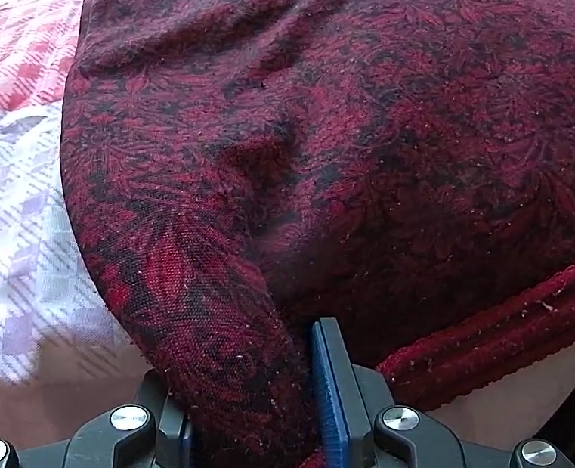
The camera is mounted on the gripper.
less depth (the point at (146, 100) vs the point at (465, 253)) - the point at (465, 253)
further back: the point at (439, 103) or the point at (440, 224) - the point at (439, 103)
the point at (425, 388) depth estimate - 4.8 inches
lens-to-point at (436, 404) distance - 4.9 inches
